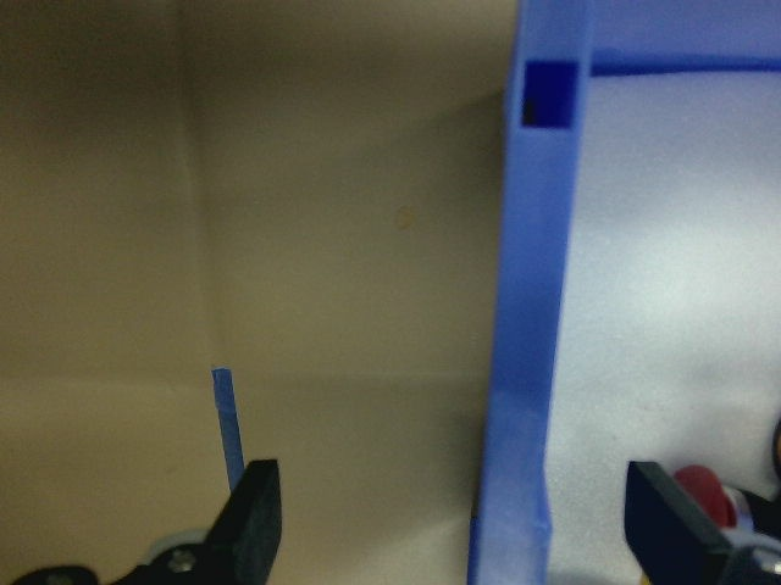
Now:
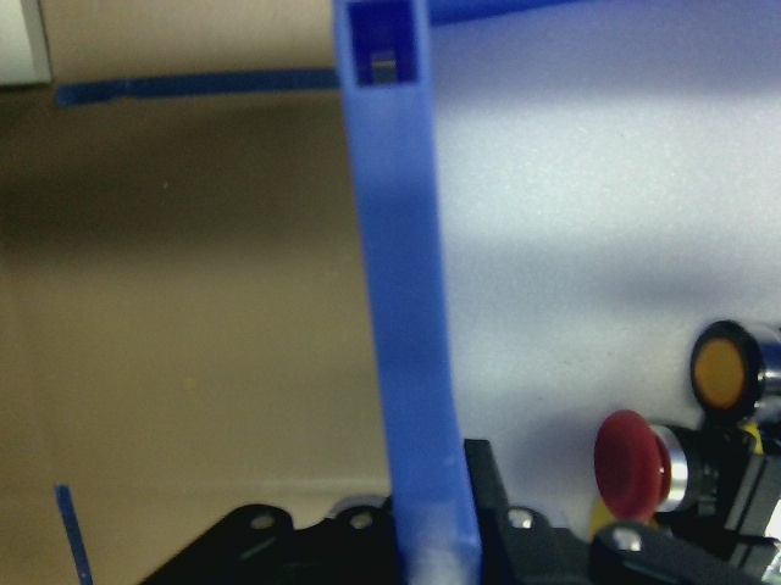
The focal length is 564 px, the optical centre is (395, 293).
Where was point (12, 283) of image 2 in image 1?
[198, 46]
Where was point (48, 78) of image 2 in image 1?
out of view
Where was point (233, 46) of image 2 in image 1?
out of view
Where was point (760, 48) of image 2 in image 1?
out of view
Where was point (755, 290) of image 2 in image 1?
out of view
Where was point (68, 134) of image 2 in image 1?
out of view
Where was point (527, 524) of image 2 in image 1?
on the gripper
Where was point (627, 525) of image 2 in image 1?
on the gripper
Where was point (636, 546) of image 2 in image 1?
on the gripper
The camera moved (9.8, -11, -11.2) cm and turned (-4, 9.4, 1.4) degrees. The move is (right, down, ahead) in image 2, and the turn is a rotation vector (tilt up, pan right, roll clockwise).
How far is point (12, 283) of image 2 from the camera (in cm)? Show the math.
Same point in image 1: (198, 46)
Lens distortion: small
Without the rotation = (198, 46) rotated by (4, -9.4, -1.4) degrees = (70, -18)
Shift in y = -18 − 283 = -301 px
Pixels from centre = -18 − 293 = -311 px
Depth = (focal length × move down − pixels from centre × move ahead) ÷ shift = (564 × (-11) − (-311) × (-11.2)) ÷ (-301) = (-6204 − 3483.2) ÷ (-301) = -9687.2 ÷ (-301) = 32.2 cm
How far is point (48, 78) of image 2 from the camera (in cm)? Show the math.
Same point in image 1: out of view, so can't triangulate
Depth ≈ 28.6 cm
